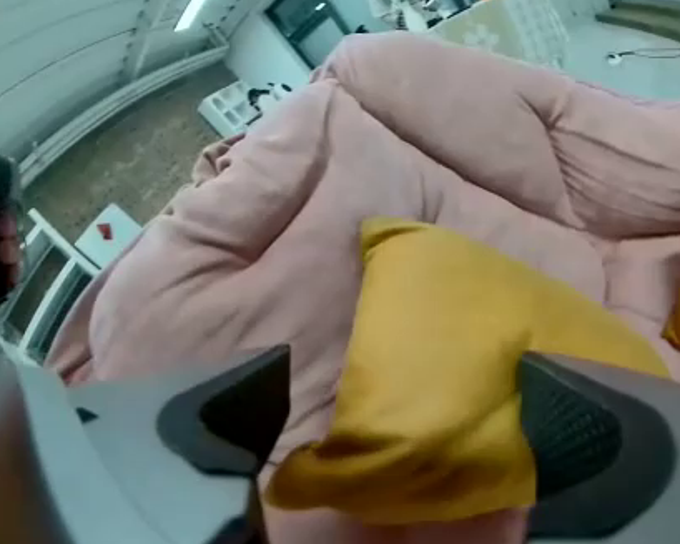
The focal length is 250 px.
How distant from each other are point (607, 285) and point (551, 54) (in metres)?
1.333

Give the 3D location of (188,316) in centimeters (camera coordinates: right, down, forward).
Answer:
(-9.1, 2.8, 14.8)

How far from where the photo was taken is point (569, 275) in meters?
0.239

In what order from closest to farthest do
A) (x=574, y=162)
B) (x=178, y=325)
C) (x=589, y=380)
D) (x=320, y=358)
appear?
(x=589, y=380) → (x=178, y=325) → (x=320, y=358) → (x=574, y=162)

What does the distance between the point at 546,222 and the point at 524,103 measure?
0.168 m

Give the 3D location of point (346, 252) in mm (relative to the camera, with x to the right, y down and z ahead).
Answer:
(5, -15, 188)

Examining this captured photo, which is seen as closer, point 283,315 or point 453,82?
point 283,315

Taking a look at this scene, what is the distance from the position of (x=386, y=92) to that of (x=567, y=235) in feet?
1.065

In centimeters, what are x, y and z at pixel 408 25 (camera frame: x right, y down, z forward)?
(28.8, -129.1, 91.3)

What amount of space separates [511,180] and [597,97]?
0.171 meters

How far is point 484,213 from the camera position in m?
0.264

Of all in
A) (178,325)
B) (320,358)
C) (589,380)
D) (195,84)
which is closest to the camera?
(589,380)

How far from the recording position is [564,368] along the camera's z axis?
53 mm

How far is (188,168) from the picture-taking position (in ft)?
9.959

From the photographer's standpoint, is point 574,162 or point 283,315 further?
point 574,162

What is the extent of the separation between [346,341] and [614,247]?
0.407 metres

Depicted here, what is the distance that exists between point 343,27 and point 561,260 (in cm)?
413.8

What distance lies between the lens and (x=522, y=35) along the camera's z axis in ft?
2.165

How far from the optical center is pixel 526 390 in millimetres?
70

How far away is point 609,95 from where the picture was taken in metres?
0.153

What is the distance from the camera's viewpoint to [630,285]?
0.208m

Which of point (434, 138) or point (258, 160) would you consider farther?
point (434, 138)

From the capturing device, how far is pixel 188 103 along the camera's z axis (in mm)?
2947
